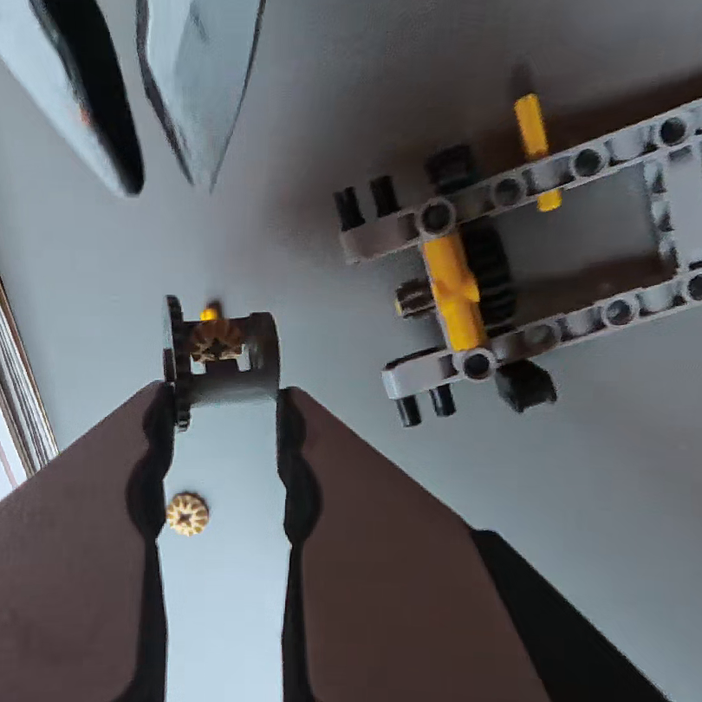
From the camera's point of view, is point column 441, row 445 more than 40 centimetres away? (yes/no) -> No
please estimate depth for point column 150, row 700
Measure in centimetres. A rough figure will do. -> I'd say 7 centimetres.
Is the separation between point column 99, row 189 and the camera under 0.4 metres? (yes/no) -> Yes
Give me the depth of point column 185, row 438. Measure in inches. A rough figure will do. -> 8 inches from the camera.
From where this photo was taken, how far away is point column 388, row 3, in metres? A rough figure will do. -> 0.17 metres from the camera.
